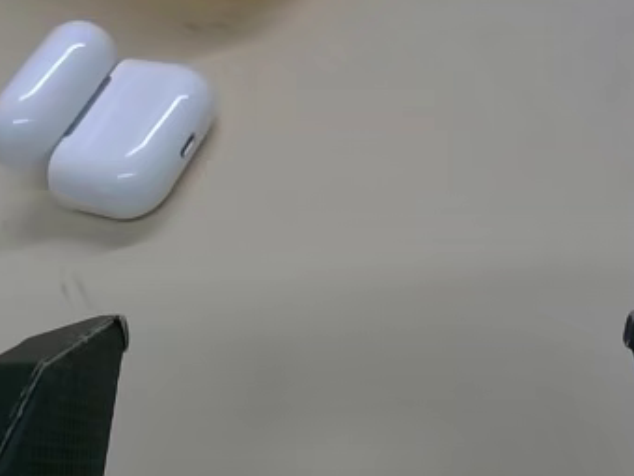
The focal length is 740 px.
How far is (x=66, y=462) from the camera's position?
75 millimetres

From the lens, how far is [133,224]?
0.213m

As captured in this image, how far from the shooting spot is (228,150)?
22.3cm

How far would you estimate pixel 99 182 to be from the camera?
20.5 centimetres

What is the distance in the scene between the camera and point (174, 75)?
0.724 feet

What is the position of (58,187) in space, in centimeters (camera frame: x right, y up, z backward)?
(-7.4, 1.4, -21.0)

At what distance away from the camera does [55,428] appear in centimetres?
7.3

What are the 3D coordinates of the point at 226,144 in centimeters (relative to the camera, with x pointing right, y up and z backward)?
(-2.8, 2.8, -22.5)

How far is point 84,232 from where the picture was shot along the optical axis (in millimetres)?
217

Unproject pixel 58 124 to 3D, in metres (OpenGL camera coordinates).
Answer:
(-0.074, 0.032, -0.211)

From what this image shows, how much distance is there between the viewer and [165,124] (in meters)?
0.213

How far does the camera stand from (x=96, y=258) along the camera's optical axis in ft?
0.684
